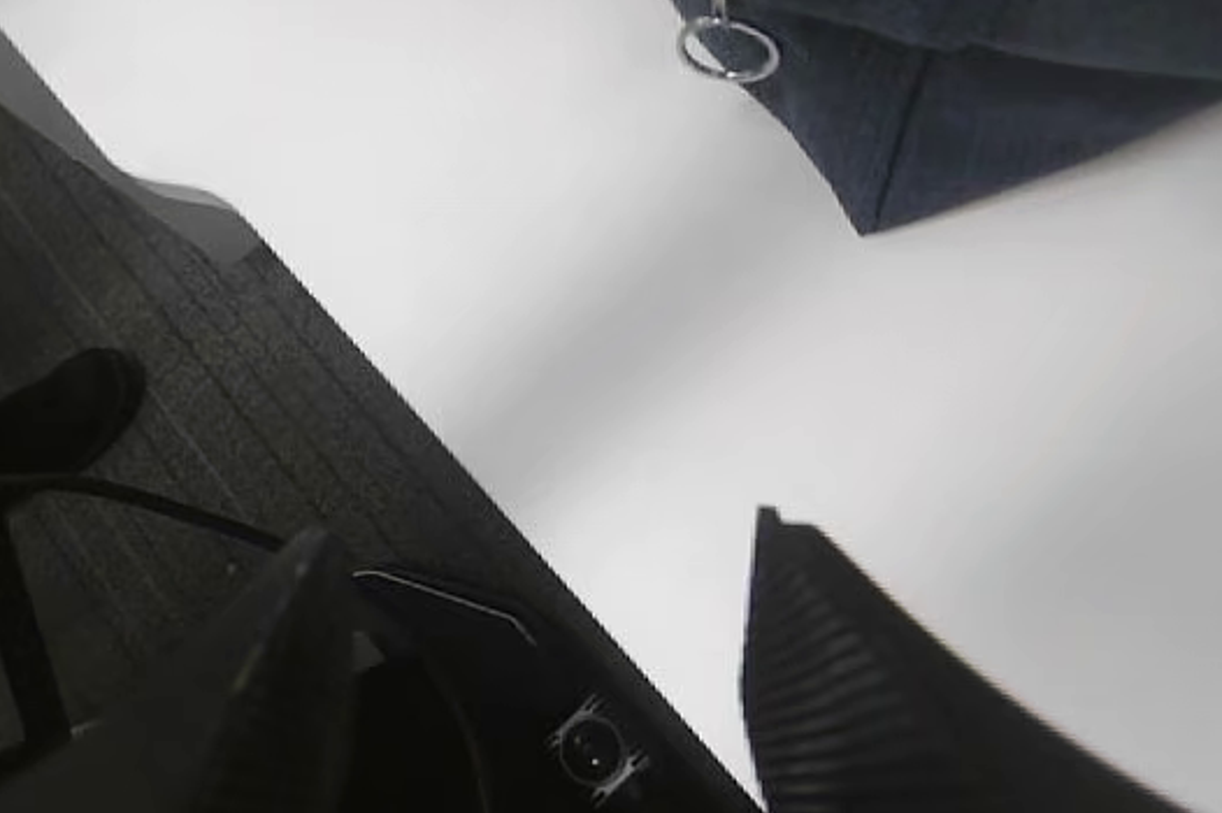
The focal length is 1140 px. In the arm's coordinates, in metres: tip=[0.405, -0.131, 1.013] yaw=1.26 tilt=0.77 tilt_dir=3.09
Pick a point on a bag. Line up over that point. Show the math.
Bag: at (974, 40)
Where the gripper would land: (727, 689)
Gap right in the picture ≈ 0.074 m
Gap up in the picture ≈ 0.142 m
Picture right, in the arm's axes = (cos(yaw), sin(yaw)) = (cos(1.26), sin(1.26)) = (0.306, 0.952)
Picture up, in the arm's axes = (-sin(yaw), cos(yaw)) = (-0.952, 0.306)
Move = gap right × picture right + gap up × picture up = 0.074 × (0.306, 0.952) + 0.142 × (-0.952, 0.306) = (-0.113, 0.114) m
Goal = tip + move = (0.405, -0.131) + (-0.113, 0.114) = (0.292, -0.017) m
Length of the move = √((-0.113)² + 0.114²) = 0.161 m
Lined up already (within 0.02 m)? 0.161 ≥ 0.02, so no
